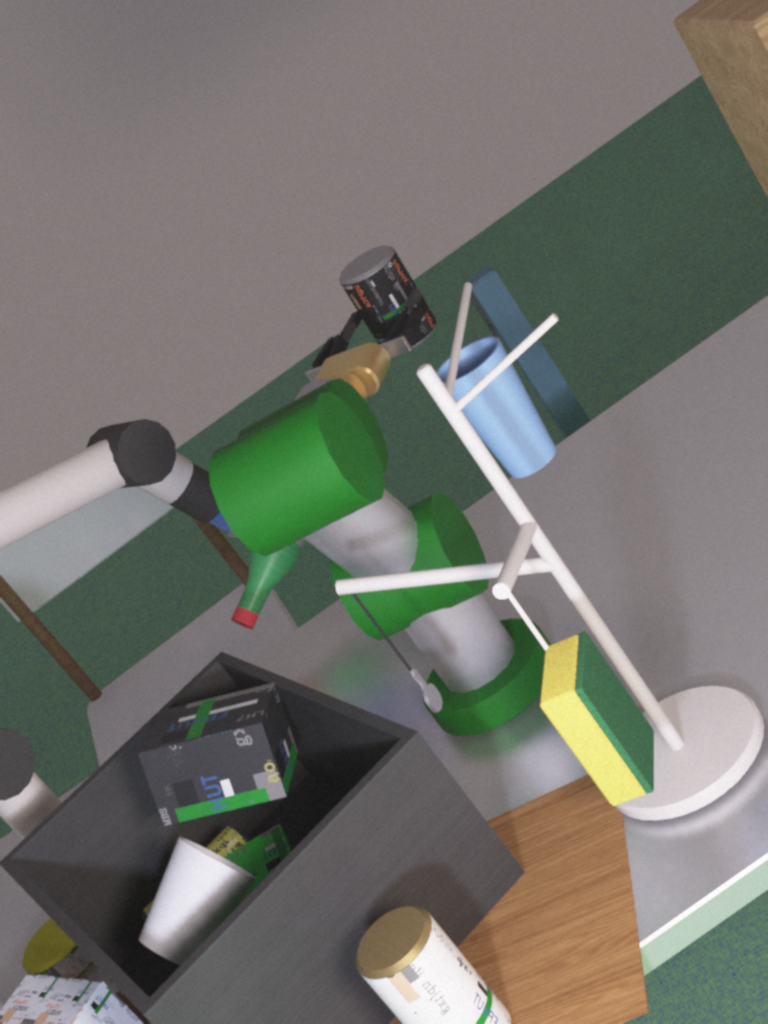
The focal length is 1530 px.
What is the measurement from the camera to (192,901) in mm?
1317

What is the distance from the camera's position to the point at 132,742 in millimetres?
1528

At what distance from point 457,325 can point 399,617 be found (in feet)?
1.12

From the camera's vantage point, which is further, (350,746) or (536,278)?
(536,278)

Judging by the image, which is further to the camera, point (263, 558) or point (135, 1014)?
point (263, 558)

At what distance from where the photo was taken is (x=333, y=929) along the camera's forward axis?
120.8cm

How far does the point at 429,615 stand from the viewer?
4.830 feet

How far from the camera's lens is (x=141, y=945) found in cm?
154.6

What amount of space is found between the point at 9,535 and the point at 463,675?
0.54 meters

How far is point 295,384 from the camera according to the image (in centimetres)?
557.8

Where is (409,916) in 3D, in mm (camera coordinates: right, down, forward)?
(19, 298, 1128)

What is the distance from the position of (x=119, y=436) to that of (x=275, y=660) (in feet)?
1.16

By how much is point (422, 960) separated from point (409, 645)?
0.66 meters

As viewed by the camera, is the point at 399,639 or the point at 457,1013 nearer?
the point at 457,1013

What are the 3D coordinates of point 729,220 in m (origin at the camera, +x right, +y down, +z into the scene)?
(0.999, -0.842, 4.428)

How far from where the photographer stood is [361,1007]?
48.30 inches

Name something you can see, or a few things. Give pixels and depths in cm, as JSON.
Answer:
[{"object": "can", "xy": [383, 292], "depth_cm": 175.1}, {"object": "sponge", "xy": [598, 719], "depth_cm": 107.1}]

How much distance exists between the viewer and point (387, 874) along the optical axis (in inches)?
48.37
